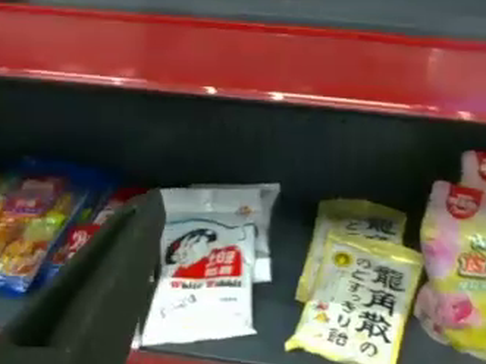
Query: Would a 200 mm slot accommodate the yellow packet near <356, 313> widthwise? Return a boolean.
Result: True
Query: How far away does the yellow packet near <356, 313> sit from the point where this was shot? In mm, please. Roughly is fine.
Result: About 594 mm.
